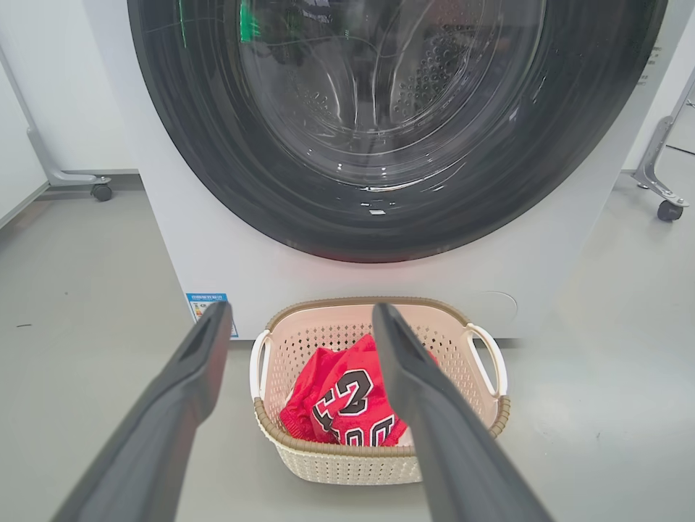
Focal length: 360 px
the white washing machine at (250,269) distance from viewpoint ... 54.3 centimetres
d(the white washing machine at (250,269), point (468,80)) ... 37.9 centimetres
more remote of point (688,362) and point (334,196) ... point (688,362)
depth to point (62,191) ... 102.0 centimetres
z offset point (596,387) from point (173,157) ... 17.2 centimetres
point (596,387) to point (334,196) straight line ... 54.9 centimetres
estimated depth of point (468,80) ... 40.8 centimetres
